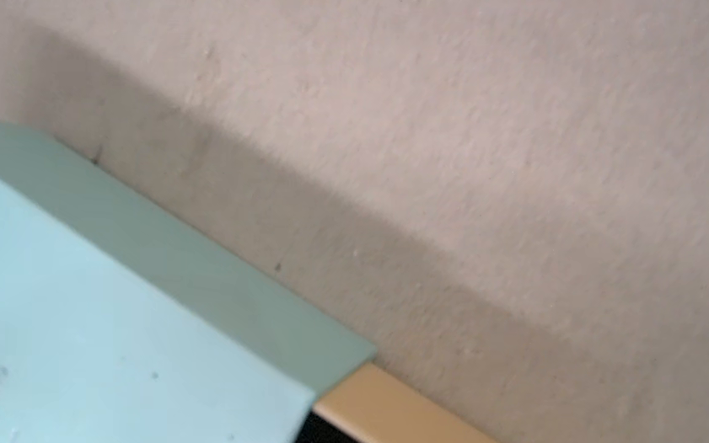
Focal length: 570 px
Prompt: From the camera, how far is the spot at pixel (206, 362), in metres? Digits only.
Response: 0.087

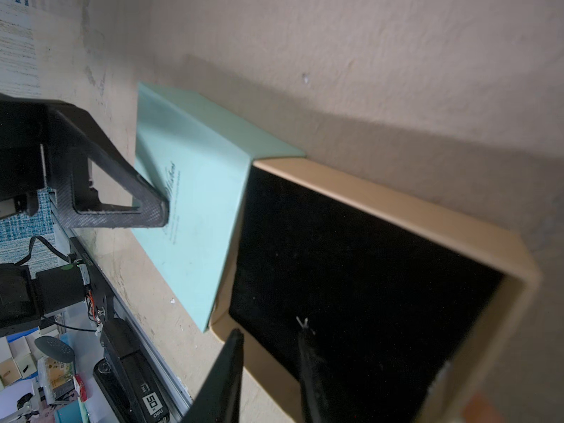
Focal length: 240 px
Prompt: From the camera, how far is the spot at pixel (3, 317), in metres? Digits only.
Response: 0.301

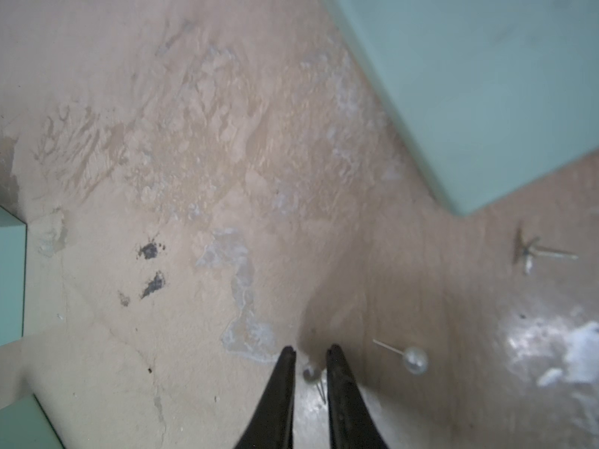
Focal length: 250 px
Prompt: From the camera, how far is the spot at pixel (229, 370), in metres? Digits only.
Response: 0.125

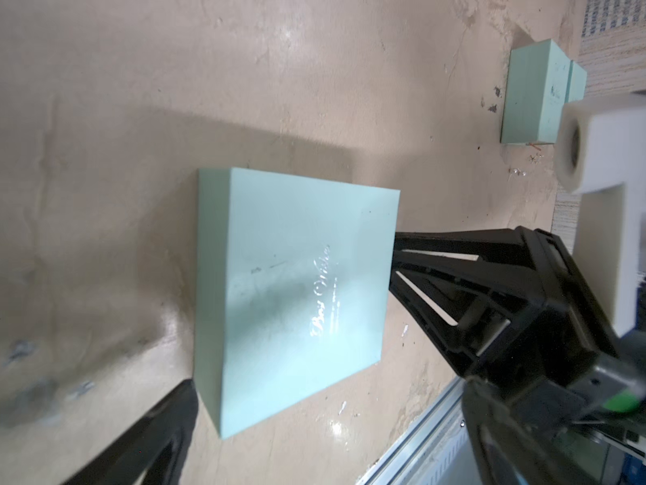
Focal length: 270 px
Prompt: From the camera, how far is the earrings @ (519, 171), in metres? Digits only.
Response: 0.344

